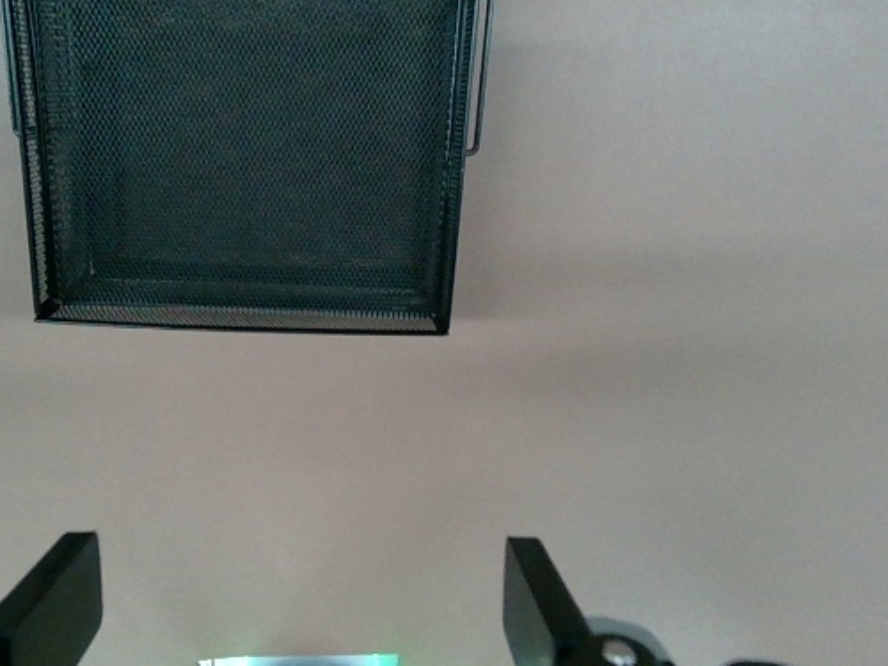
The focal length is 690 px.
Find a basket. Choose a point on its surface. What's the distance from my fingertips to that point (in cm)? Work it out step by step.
Where the fingertips would meet: pixel (309, 553), depth ≈ 16.4 cm
Basket: pixel (240, 132), depth ≈ 44.0 cm
Forward = object depth − fingertip depth = 44.0 − 16.4 = 27.6 cm
Right of the fingertips ≈ -6.2 cm
Down from the fingertips ≈ -16.9 cm
Straight-line distance = √(forward² + right² + down²) = √(27.6² + (-6.2)² + (-16.9)²) = 33.0 cm
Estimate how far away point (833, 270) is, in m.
0.573
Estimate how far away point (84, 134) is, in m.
0.431
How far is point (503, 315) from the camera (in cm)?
57.4
